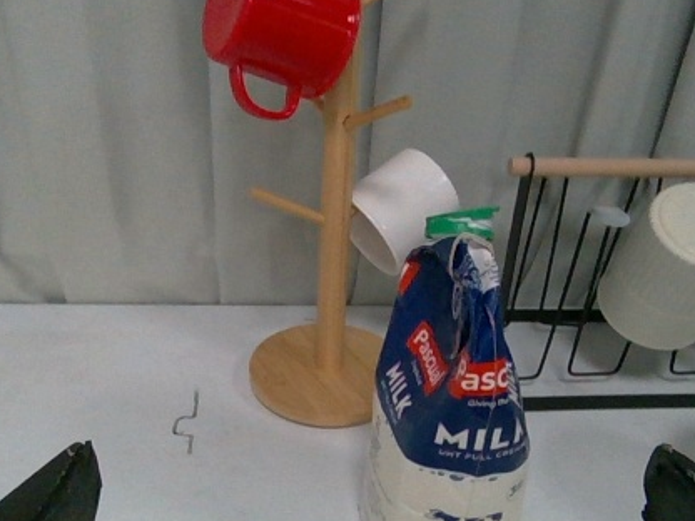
Operator: Which is the closer of the two, the point at [365, 418] or the point at [645, 129]?
Robot: the point at [365, 418]
Operator: Estimate how far from the lens the point at [612, 319] is. Roughly is fine.
Robot: around 509 mm
Operator: For my depth test, please say which of the point at [470, 498] and the point at [57, 226] is the farther object.
Robot: the point at [57, 226]
